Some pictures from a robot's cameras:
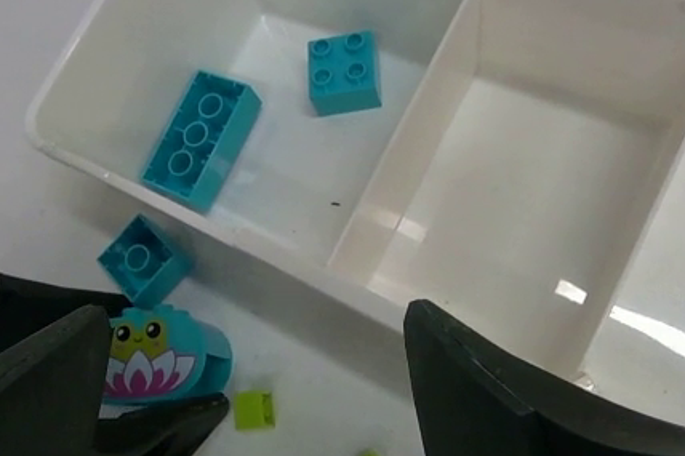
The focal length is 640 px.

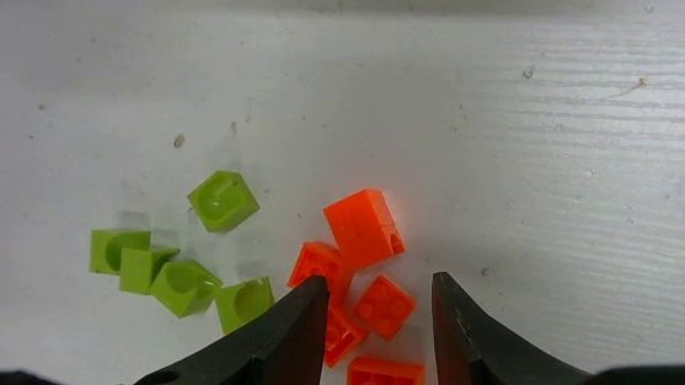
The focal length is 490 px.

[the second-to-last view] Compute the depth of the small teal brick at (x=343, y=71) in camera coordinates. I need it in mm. Roughly 292 millimetres.
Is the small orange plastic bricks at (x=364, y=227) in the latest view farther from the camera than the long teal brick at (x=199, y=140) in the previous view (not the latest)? Nope.
